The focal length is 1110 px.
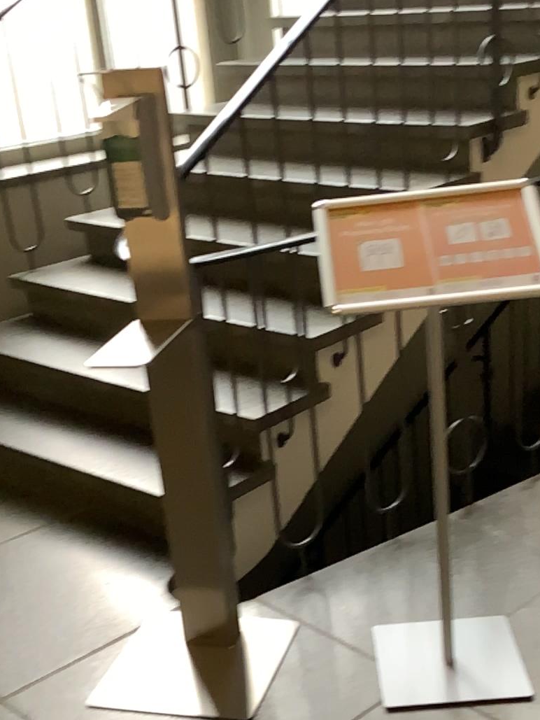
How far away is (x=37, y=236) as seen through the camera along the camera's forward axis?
4.93m

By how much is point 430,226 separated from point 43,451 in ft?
5.86

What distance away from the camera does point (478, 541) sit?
307 cm

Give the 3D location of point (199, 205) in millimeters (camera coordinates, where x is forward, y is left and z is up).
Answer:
(4369, 268, 594)

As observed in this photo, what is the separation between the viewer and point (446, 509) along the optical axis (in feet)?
10.5

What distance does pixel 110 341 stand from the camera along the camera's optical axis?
3979 mm

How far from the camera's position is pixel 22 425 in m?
3.88

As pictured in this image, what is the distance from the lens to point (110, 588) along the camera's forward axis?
3034mm

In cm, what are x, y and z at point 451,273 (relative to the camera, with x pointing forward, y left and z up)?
(216, -35, 17)

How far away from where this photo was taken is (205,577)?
8.49 feet

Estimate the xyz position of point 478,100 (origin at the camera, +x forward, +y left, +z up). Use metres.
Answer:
(3.98, -0.74, 0.92)

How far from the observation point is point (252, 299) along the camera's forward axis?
3788 millimetres

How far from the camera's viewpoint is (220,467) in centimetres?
293
